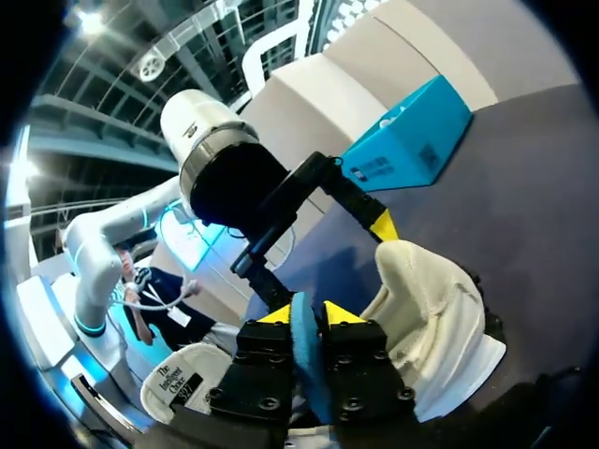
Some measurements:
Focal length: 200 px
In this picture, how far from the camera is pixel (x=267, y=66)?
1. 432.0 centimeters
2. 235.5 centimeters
1

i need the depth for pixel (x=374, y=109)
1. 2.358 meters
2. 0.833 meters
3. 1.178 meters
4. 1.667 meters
4

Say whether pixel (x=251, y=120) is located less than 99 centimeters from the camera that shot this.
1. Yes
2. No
2

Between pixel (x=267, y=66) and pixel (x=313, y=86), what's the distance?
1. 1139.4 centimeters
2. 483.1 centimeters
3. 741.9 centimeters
2

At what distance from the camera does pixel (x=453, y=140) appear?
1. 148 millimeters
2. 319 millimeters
2

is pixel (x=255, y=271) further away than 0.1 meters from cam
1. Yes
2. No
1

